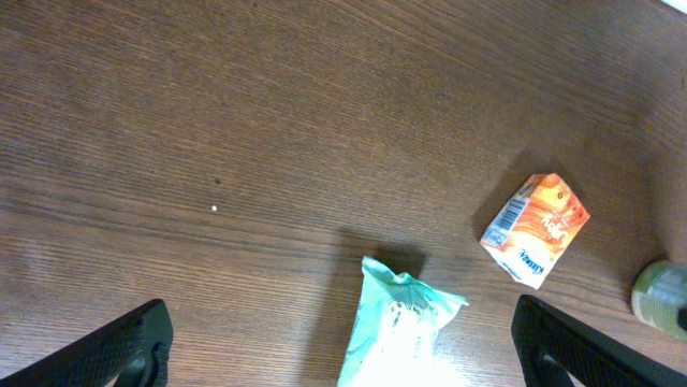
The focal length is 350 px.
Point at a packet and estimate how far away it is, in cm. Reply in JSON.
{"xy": [538, 224], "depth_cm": 25.7}
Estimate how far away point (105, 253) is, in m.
0.20
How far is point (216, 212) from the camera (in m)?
0.21
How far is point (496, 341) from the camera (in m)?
0.30
